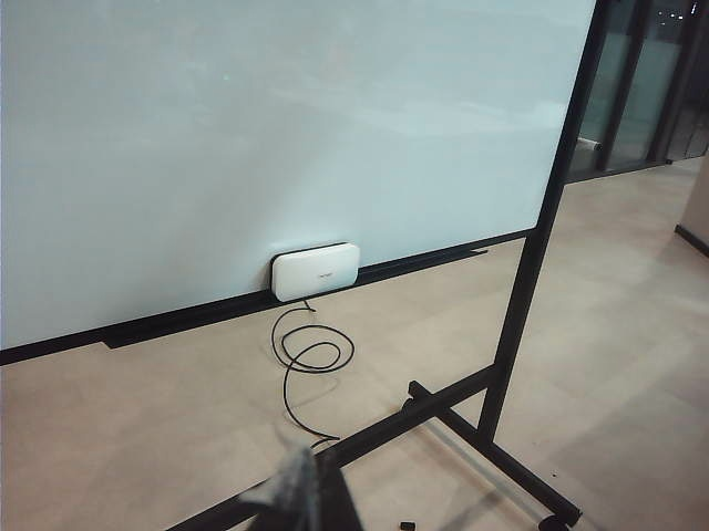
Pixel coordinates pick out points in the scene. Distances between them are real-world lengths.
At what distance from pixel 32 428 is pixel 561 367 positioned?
5.311 ft

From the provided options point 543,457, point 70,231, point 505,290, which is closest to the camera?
point 70,231

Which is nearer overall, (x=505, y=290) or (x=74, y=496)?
(x=74, y=496)

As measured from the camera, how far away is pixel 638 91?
4420mm

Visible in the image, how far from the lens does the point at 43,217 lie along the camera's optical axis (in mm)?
460

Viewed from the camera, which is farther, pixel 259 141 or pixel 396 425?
pixel 396 425

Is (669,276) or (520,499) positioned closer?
(520,499)

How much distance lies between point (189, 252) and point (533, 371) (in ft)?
4.781

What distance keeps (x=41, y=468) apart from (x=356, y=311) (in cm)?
114.1

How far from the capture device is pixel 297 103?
57.2cm

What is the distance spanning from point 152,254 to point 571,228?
305.7 cm

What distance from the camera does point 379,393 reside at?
156.1 cm

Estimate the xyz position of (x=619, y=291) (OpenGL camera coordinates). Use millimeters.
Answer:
(1216, -117, -2403)

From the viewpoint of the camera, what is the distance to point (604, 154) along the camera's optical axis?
4.535 m

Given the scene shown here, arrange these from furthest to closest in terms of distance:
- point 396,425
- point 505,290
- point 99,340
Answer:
point 505,290
point 396,425
point 99,340

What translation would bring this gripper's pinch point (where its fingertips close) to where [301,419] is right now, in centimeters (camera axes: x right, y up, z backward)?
(-16.6, -39.4, -132.5)

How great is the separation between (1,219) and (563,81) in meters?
0.835

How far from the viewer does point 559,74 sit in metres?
0.855

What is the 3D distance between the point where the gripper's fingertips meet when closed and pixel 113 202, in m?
0.473

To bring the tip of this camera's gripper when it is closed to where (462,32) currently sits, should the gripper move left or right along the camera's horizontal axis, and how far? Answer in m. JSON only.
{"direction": "right", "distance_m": 0.142}

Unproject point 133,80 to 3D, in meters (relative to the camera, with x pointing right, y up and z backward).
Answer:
(-0.210, 0.170, -0.460)

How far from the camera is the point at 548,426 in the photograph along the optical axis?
4.856 ft

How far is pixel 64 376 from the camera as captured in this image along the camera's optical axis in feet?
4.921

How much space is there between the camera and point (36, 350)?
50.3 centimetres

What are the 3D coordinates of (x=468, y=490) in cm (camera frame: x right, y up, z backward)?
(25.5, -55.0, -123.9)

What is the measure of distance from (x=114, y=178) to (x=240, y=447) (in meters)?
0.996

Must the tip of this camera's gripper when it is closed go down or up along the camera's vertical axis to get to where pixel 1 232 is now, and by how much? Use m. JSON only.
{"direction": "up", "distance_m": 0.068}
